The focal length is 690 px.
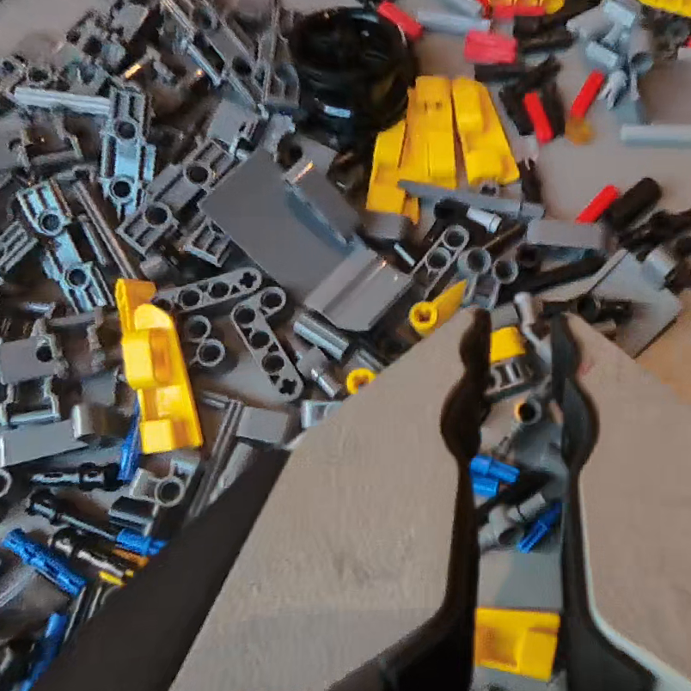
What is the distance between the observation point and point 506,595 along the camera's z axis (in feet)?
0.541

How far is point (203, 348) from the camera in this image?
0.653 ft

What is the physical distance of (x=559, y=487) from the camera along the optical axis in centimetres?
16.9

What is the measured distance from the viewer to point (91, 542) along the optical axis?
0.191 meters

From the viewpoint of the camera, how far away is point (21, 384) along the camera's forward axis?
8.28 inches

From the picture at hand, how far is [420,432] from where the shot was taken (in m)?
0.098

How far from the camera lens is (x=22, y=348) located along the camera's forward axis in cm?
20.8

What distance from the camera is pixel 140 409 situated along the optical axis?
199 millimetres
